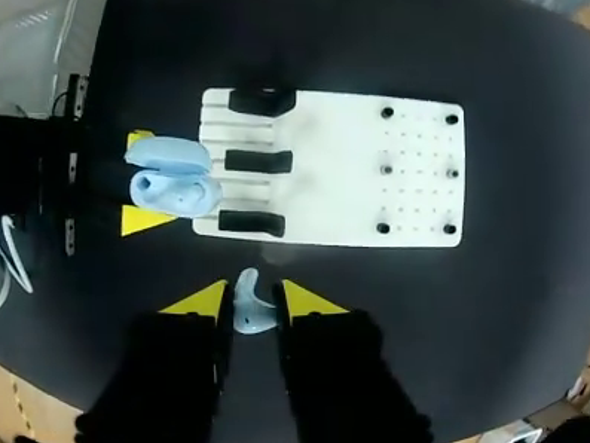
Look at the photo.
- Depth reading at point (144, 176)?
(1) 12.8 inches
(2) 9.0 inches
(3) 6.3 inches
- (3)
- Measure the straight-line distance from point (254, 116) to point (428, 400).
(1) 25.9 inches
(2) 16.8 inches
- (2)
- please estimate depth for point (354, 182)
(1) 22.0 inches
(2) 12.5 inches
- (2)
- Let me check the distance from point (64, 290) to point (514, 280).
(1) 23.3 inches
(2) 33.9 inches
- (1)
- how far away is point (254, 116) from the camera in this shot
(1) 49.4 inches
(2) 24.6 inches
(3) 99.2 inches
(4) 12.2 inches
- (4)
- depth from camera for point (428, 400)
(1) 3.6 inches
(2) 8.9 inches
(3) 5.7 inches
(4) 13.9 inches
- (4)
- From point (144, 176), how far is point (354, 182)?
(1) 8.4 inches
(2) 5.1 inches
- (1)
